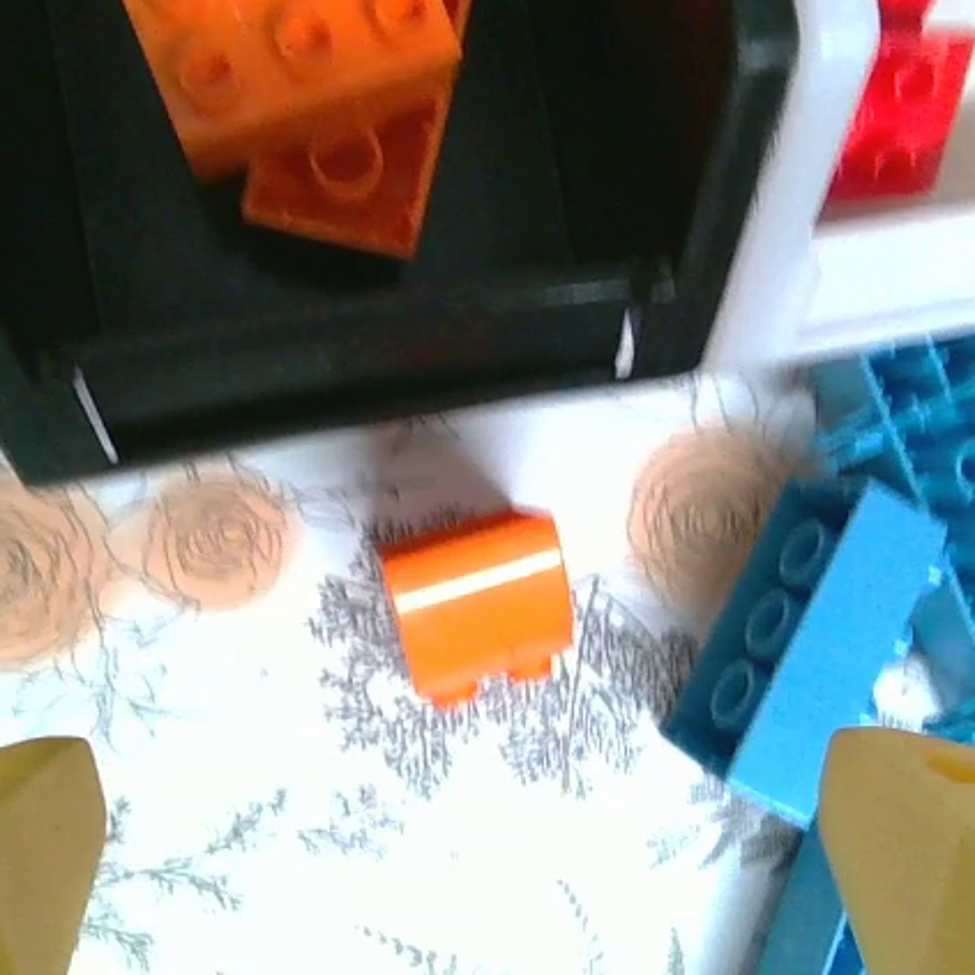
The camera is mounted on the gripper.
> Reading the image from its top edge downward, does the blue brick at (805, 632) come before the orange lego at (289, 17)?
no
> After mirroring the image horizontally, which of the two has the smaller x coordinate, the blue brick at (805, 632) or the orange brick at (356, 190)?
the blue brick
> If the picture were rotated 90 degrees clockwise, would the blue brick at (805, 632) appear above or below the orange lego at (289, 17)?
below
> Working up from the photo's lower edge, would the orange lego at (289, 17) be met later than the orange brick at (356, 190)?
yes
